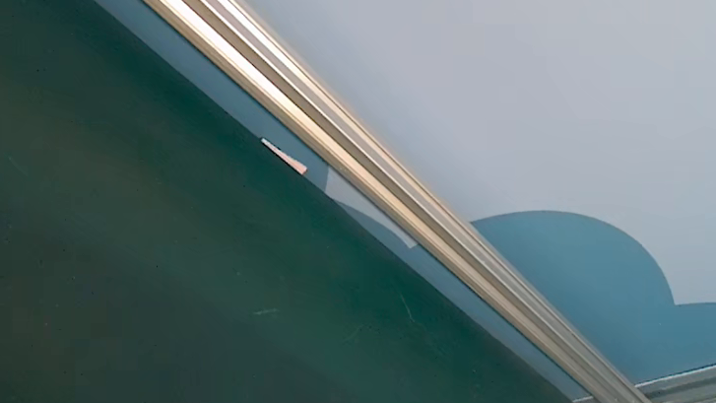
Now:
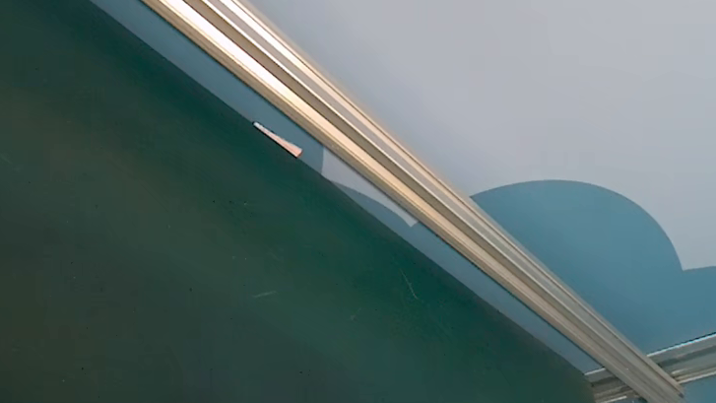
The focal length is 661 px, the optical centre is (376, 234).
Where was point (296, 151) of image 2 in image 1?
[302, 169]
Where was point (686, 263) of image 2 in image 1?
[679, 298]
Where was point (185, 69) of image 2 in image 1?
[197, 83]
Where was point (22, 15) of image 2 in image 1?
[41, 23]
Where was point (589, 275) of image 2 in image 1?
[583, 304]
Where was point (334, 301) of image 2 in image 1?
[333, 320]
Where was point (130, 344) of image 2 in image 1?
[133, 357]
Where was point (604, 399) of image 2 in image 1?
out of view
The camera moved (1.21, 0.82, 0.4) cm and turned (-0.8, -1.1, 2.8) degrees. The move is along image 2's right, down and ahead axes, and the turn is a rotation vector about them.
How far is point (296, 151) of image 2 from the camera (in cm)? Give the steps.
Same point in image 1: (302, 169)
Lens distortion: small
With the camera's turn undone = (302, 169) rotated by (0.8, 1.1, -2.8) degrees = (311, 163)
Shift in x = 311 - 296 = 15 px
Pixels from centre = 311 - 376 = -65 px
Depth = (focal length · move right - pixels from centre · move ahead) / shift = (661 · 1.21 - (-65) · 0.4) / 15 = (799.81 - (-26)) / 15 = 825.81 / 15 = 55.1 cm
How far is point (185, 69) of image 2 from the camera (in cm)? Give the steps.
Same point in image 1: (197, 83)
Lens distortion: small, but non-square pixels can throw off triangulation
Depth by eye ≈ 48.3 cm
